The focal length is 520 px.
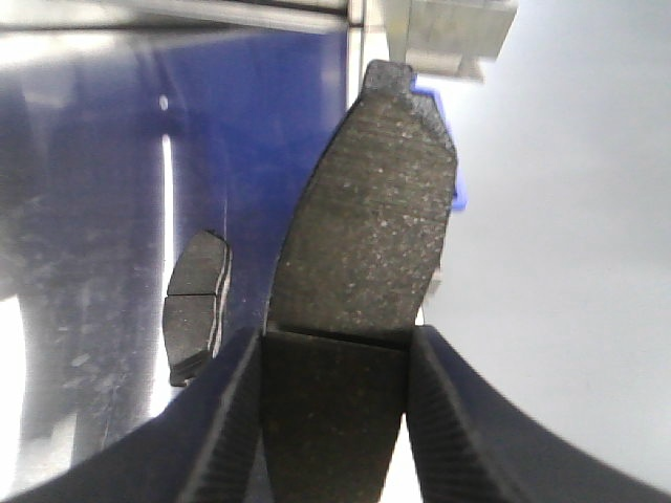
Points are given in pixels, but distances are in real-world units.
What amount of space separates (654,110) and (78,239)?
185.4 centimetres

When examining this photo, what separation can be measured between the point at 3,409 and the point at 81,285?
0.087 m

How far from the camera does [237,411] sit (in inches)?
3.62

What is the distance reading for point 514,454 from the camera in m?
0.067

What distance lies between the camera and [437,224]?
12.1 cm

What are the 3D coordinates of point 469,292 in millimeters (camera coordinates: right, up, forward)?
(333, -148, 1298)

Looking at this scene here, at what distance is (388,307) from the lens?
0.119m

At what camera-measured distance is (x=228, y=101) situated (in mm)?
481

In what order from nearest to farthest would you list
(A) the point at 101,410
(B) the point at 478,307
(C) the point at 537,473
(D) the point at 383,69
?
(C) the point at 537,473 → (D) the point at 383,69 → (A) the point at 101,410 → (B) the point at 478,307

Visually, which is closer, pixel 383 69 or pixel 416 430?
pixel 416 430

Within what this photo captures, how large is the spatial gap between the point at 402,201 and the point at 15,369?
0.984ft

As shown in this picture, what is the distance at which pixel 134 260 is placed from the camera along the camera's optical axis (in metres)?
0.367

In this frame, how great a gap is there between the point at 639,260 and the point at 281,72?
121.0 cm

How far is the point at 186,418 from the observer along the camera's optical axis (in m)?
0.081

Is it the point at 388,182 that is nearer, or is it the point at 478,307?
the point at 388,182

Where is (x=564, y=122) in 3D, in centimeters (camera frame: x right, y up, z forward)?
(73.4, 36.0, 167.7)

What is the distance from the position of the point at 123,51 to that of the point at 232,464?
532mm

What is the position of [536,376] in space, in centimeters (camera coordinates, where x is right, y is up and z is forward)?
(44.9, -32.1, 116.8)

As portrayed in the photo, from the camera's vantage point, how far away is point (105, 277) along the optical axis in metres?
0.358

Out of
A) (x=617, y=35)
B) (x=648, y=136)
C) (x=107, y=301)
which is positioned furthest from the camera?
(x=617, y=35)

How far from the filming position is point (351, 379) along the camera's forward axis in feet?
0.398

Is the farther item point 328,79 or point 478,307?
point 478,307

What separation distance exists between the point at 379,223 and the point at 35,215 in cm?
35.9
